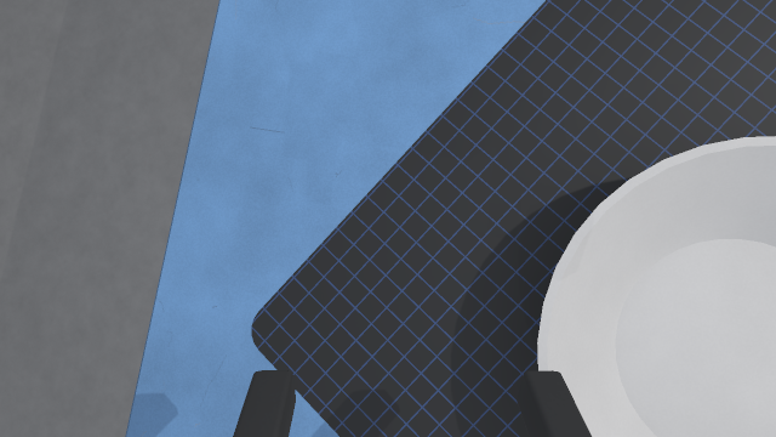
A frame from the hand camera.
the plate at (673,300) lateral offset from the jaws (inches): right by 4
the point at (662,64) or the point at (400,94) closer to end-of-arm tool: point at (400,94)
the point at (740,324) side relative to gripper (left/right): right
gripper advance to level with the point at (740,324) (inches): 1
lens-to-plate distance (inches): 6
